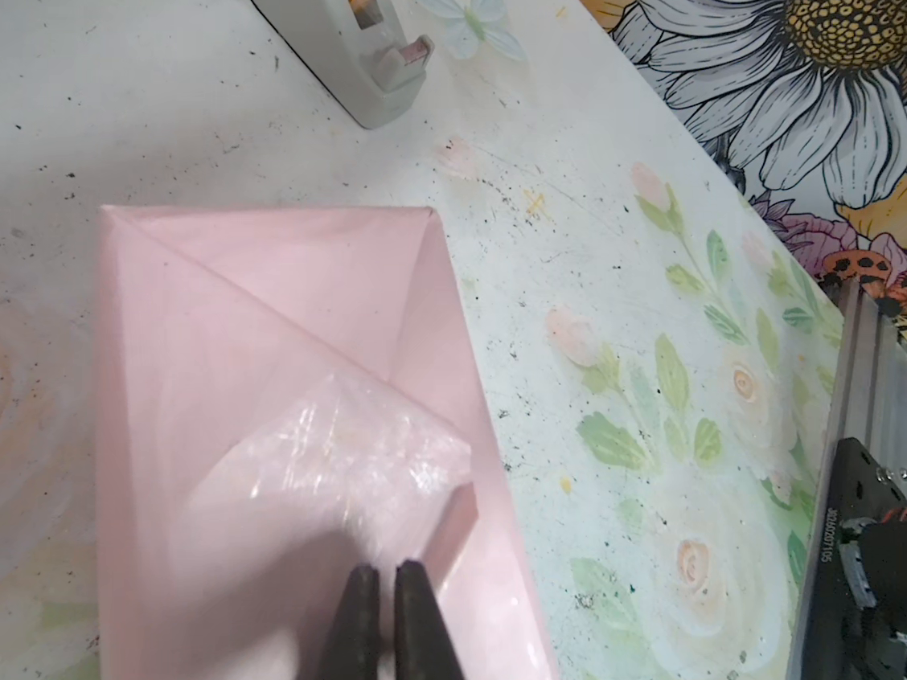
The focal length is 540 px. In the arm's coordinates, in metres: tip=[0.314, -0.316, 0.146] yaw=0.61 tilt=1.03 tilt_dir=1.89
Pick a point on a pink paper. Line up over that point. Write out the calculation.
Pink paper: at (293, 413)
Where the gripper would land: (229, 607)
Offset right in the image ~ -0.018 m (as if seen from straight overhead; perspective puts the point's pixel right of the landing spot)
Offset up in the image ~ 0.030 m
Image right, in the arm's axes = (cos(yaw), sin(yaw)) = (cos(0.61), sin(0.61)) = (0.820, 0.573)
Image up, in the arm's axes = (-sin(yaw), cos(yaw)) = (-0.573, 0.820)
Move = offset right * image right + offset up * image up = -0.018 * (0.820, 0.573) + 0.030 * (-0.573, 0.820) = (-0.032, 0.014) m
Goal = tip + move = (0.314, -0.316) + (-0.032, 0.014) = (0.282, -0.302) m
Distance to move = sqrt((-0.032)**2 + 0.014**2) = 0.035 m
Lined up to begin with (within 0.02 m)? 0.035 >= 0.02, so no
